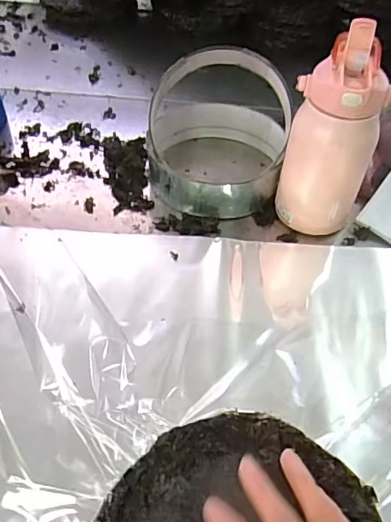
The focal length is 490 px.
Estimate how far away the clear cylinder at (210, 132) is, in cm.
66.4
